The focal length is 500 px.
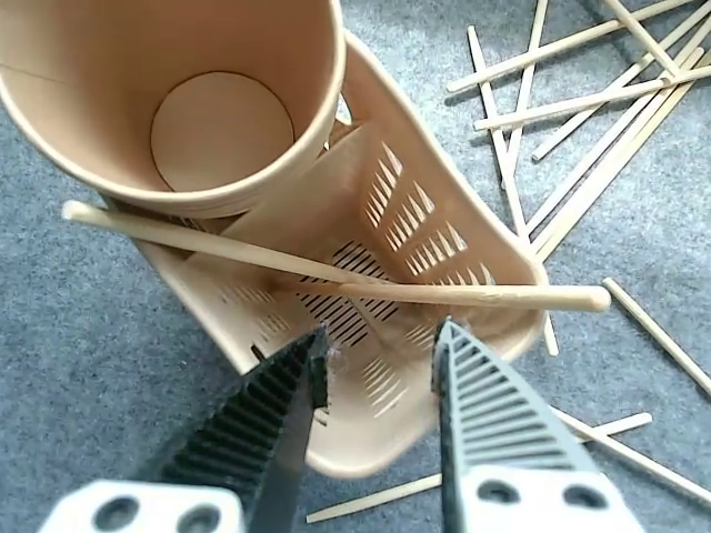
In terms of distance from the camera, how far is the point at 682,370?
0.903ft

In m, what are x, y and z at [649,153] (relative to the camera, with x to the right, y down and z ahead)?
(0.168, -0.064, 0.288)

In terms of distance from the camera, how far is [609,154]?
0.936 feet

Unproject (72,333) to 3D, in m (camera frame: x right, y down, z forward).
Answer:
(-0.154, 0.037, 0.275)

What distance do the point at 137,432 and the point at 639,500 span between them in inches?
10.65

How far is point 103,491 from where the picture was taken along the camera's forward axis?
0.244 feet

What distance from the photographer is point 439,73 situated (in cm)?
29.1

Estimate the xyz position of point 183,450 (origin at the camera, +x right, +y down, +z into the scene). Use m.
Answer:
(-0.030, 0.032, 0.089)

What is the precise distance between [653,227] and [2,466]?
1.245 ft

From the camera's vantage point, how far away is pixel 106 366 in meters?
0.273

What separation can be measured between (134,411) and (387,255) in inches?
6.26

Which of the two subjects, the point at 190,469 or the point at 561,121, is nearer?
the point at 190,469

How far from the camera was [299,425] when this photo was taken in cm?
11.0

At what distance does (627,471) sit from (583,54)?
234 millimetres

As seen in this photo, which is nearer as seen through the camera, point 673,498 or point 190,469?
point 190,469

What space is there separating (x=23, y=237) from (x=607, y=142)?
0.331 meters

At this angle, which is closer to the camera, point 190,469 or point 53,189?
point 190,469

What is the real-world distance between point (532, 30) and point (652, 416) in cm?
22.7

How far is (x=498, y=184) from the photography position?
0.285 metres

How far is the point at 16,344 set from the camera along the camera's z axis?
274 millimetres

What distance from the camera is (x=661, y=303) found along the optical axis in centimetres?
27.9
